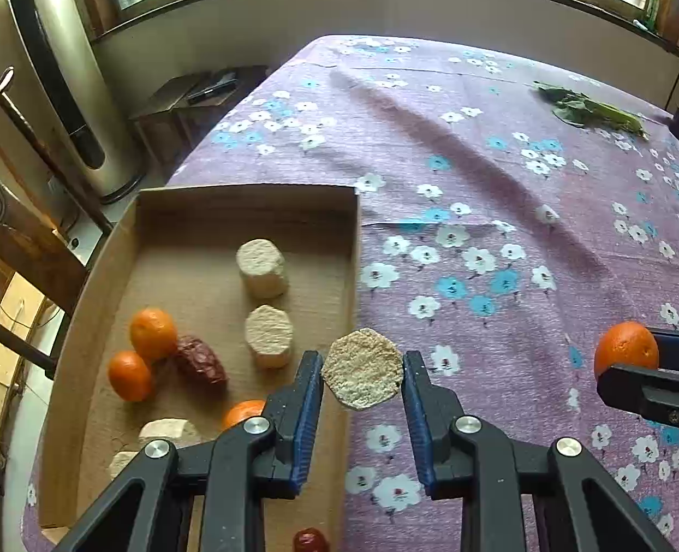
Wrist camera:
The camera is separated from the surface at column 508, row 165 by 30 cm.
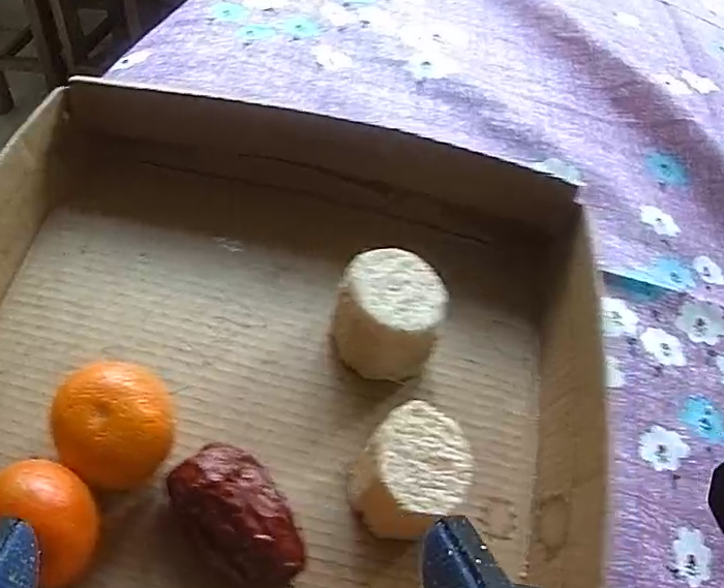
The camera is separated from the surface at column 326, row 587 by 17 cm.
